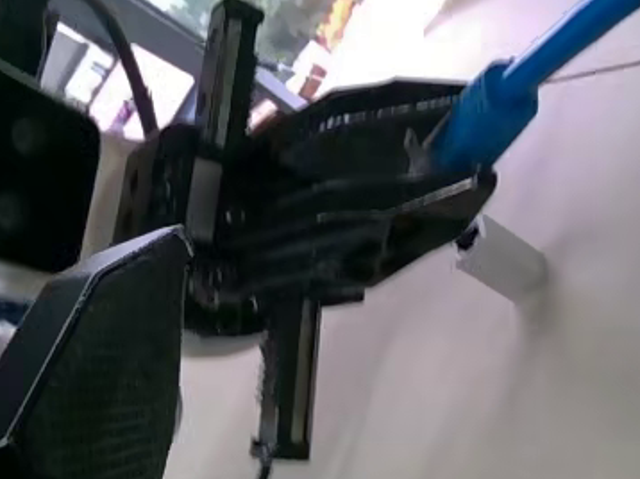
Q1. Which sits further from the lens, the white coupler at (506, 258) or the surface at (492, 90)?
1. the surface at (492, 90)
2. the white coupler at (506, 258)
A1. 2

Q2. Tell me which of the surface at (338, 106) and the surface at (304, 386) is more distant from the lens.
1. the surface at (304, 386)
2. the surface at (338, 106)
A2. 1

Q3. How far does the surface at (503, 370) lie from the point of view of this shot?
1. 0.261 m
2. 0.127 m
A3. 1

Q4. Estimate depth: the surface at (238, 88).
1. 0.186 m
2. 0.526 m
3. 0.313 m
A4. 1

